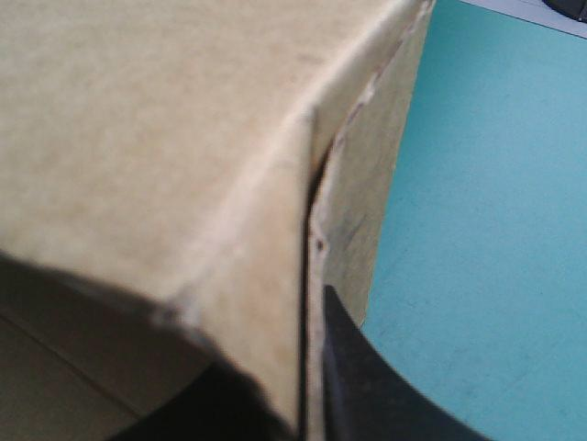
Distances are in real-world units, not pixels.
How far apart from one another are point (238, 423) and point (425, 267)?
0.230 m

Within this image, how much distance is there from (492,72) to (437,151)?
0.363 feet

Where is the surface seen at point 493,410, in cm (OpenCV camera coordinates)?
(9.9, 10.3, 22.5)

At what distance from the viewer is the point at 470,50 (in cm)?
40.9

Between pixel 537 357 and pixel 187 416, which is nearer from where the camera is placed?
pixel 187 416

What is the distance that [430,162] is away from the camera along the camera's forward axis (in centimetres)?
32.7

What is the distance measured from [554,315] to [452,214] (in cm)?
8.1

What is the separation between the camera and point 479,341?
246 mm

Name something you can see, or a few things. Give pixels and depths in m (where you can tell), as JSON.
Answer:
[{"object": "worktop", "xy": [495, 230], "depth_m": 0.289}, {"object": "box", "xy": [165, 138]}]

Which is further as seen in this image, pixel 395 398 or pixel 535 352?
pixel 535 352

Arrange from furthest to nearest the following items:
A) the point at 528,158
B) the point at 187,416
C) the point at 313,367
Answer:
the point at 528,158, the point at 313,367, the point at 187,416

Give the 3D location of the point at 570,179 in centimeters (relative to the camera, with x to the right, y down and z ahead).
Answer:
(19.0, -1.3, 31.2)

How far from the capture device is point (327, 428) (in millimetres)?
69

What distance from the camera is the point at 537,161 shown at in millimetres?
324

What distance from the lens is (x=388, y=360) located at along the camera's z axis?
9.48 inches

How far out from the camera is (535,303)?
0.258 m

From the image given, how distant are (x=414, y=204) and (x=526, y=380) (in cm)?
12.0

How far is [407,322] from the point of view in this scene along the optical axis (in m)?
0.254
